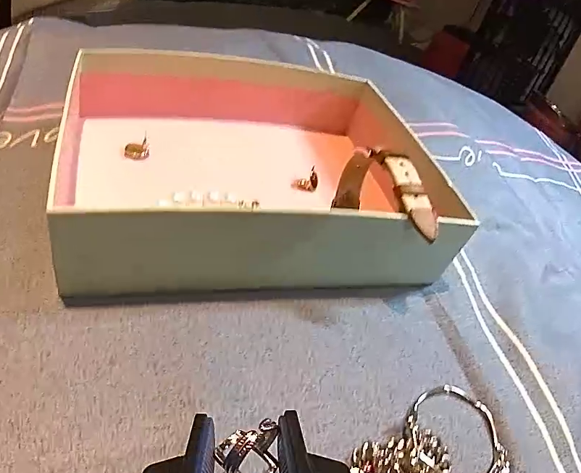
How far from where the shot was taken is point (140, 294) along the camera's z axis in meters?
0.181

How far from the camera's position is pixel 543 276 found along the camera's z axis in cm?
29.4

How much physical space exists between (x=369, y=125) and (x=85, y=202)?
19.8 cm

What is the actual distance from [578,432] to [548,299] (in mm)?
106

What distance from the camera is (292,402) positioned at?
0.163 metres

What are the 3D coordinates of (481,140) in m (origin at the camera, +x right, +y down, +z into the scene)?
(0.200, -0.106, 0.432)

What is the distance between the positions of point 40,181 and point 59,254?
0.092 m

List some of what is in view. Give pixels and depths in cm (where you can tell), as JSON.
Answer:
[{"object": "open box", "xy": [248, 259], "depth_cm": 18.6}, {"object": "watch strap", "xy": [400, 186], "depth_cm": 20.0}, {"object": "bead string", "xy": [209, 199]}]

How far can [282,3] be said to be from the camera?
2516 millimetres

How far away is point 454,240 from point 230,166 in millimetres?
136

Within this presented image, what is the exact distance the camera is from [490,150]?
0.424m

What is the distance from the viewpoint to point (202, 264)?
0.589ft

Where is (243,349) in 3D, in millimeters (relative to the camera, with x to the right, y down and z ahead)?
(-19, 45, 175)

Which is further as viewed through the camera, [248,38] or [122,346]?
[248,38]

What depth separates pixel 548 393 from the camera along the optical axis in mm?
206

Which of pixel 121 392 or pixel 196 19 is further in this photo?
pixel 196 19

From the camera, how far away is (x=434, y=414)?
179 millimetres

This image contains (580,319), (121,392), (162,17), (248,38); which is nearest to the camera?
(121,392)
